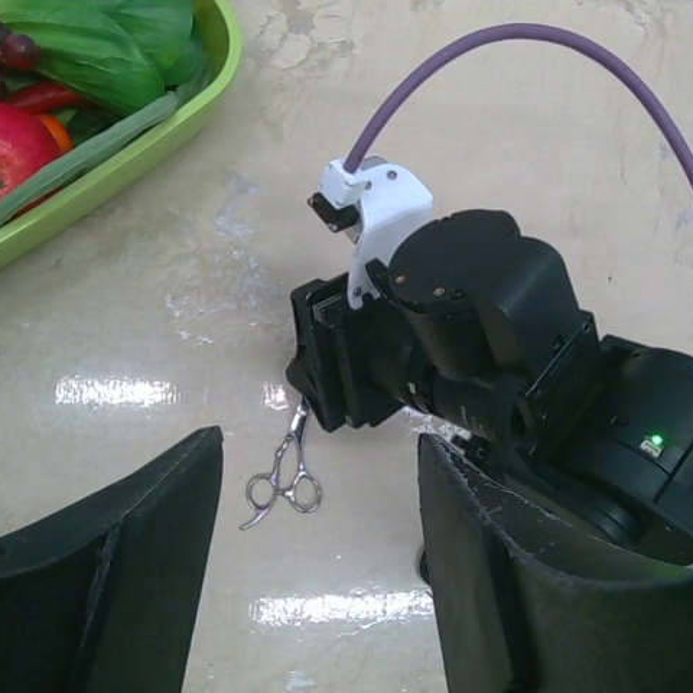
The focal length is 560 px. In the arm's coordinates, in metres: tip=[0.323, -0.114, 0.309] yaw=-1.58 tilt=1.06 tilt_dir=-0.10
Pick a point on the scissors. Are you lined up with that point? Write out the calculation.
Scissors: pixel (293, 439)
Where the gripper would land if lowered vertically: (272, 461)
Gap right in the image ≈ 0.016 m
Gap up in the image ≈ 0.017 m
Image right, in the arm's axes = (cos(yaw), sin(yaw)) = (cos(-1.58), sin(-1.58)) = (-0.009, -1.000)
Image up, in the arm's axes = (-sin(yaw), cos(yaw)) = (1.000, -0.009)
Move = gap right × image right + gap up × image up = 0.016 × (-0.009, -1.000) + 0.017 × (1.000, -0.009) = (0.017, -0.016) m
Goal = tip + move = (0.323, -0.114) + (0.017, -0.016) = (0.340, -0.130) m
Length of the move = √(0.017² + (-0.016)²) = 0.023 m
Lined up (within 0.02 m)? 0.023 ≥ 0.02, so no
